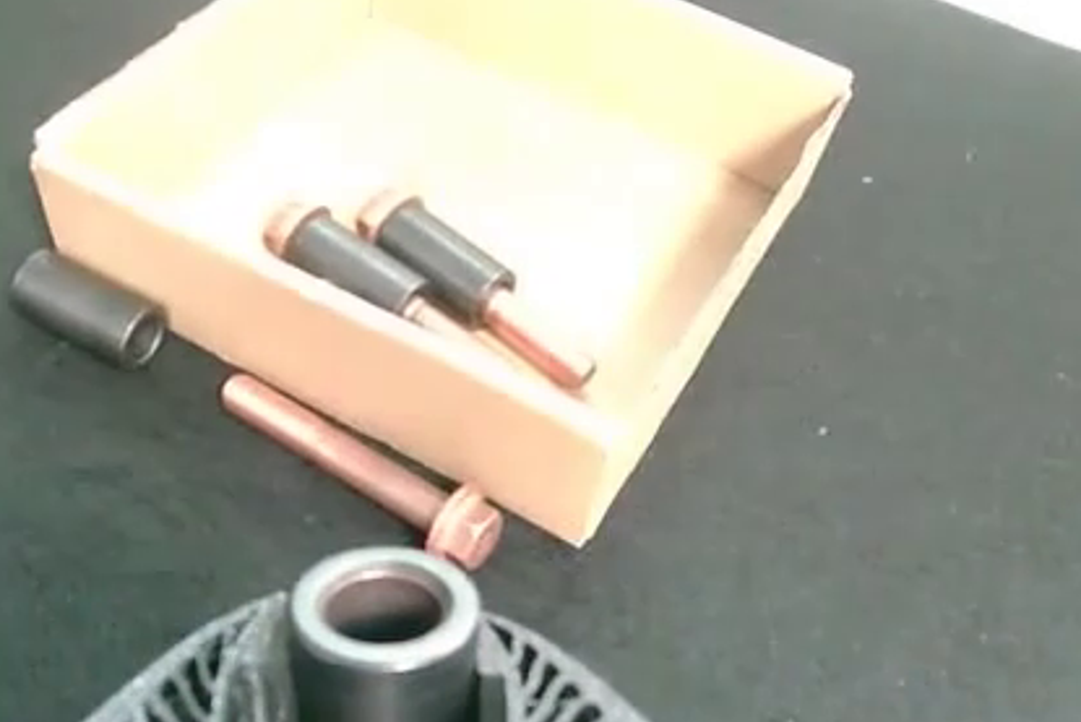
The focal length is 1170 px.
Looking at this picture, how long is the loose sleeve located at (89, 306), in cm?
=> Maybe 3.8 cm.
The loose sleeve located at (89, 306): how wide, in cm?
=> Close to 1.7 cm.
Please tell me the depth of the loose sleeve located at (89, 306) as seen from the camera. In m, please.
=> It's 0.283 m away.
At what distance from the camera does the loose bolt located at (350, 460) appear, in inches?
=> Looks like 10.6 in.
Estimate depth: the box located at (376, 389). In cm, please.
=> 26.7 cm, roughly.
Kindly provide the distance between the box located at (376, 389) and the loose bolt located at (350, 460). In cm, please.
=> Around 1.8 cm.
